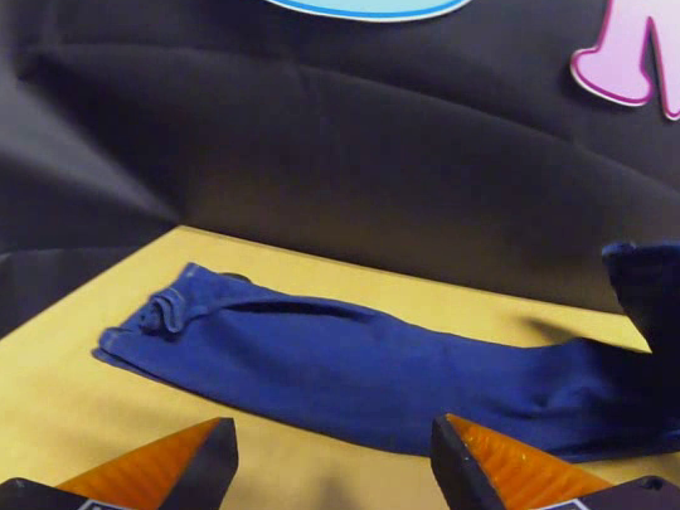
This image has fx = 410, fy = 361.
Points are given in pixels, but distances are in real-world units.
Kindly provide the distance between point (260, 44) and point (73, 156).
33.1 centimeters

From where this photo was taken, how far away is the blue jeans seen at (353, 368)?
34.3 centimeters

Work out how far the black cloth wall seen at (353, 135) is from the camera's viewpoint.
43.8 centimeters

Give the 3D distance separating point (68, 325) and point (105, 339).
6.6 centimeters

